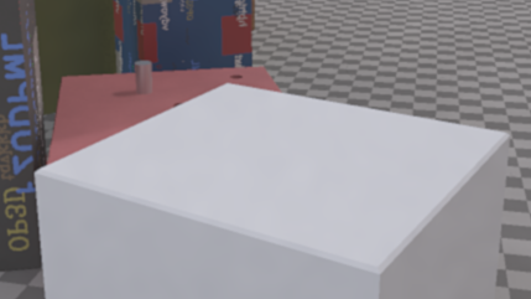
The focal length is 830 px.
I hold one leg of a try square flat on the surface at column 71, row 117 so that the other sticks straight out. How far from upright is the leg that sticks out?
Approx. 0 deg.
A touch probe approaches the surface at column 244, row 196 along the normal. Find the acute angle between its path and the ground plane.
Approx. 90 deg.
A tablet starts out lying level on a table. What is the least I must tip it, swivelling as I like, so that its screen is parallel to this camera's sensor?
Approx. 69 deg.
